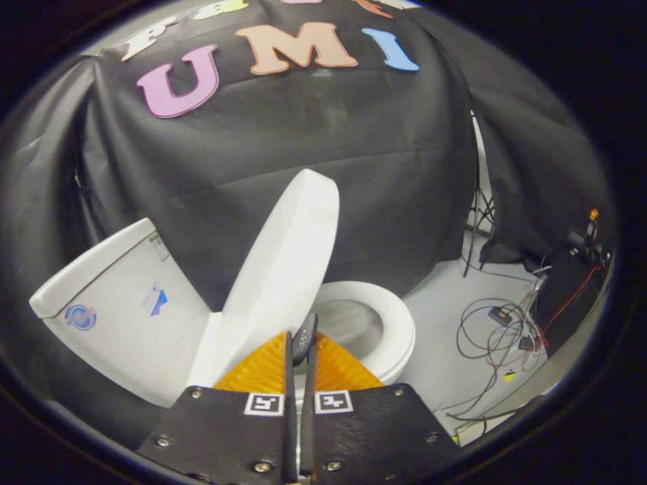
From the camera, the spot at pixel x=425, y=303 is more distant than the spot at pixel x=199, y=205 by 12 inches.
From the viewpoint of this photo, the seat at x=397, y=323 is 15 inches away.
Of the tank at x=125, y=310 and the thin stand at x=475, y=222, the lower depth value goes to the tank.
Relative to the camera, the spot at pixel x=397, y=168 sits at a depth of 25 inches.
The vector from the thin stand at x=475, y=222 to the tank at x=125, y=310 has a length of 50 inches.
